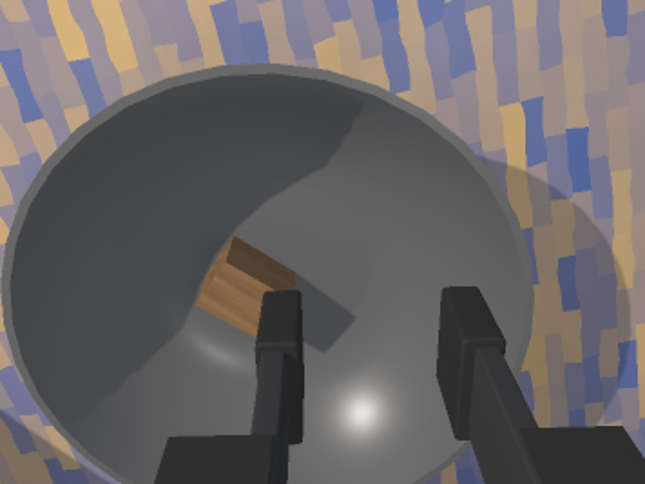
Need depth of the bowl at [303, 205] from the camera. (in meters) 0.242 meters
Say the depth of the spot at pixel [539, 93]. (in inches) 9.0 inches
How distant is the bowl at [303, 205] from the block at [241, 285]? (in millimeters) 40 millimeters
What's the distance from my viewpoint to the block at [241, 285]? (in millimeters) 230 millimeters
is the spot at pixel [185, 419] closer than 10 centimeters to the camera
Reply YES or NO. NO
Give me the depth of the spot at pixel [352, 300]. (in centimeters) 26.1 centimeters
